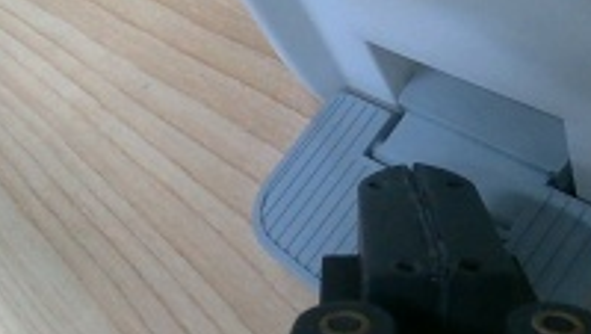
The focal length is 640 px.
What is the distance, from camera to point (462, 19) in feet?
0.296

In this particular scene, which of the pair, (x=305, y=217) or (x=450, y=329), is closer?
(x=450, y=329)

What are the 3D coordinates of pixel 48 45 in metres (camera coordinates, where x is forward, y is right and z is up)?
(0.231, -0.084, 0.042)

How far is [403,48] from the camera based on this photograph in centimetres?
11.2

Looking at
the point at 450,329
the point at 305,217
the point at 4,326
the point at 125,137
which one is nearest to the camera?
the point at 450,329

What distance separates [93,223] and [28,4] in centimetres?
12.3

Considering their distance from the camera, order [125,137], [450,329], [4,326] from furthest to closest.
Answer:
[125,137] > [4,326] > [450,329]

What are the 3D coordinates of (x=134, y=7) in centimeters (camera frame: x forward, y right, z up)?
(22.2, -5.3, 5.3)

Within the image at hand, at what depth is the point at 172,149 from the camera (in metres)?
0.174

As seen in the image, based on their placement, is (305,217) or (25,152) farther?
(25,152)

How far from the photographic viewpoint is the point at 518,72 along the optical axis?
9.0 cm

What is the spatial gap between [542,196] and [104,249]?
4.20 inches

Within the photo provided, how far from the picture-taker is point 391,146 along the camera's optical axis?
0.423 feet

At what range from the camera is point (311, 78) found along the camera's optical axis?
14.2 cm

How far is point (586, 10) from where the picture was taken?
0.067 meters

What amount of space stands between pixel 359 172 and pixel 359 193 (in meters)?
0.035

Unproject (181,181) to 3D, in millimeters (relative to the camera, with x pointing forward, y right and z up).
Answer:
(165, -28, -4)

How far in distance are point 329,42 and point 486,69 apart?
0.042 m

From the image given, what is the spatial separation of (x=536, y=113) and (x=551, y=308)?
0.181 feet

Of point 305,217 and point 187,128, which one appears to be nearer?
point 305,217

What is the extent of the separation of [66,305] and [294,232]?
6.6 cm

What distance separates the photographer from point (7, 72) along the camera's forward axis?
233 millimetres

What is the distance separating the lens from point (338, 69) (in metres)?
0.139
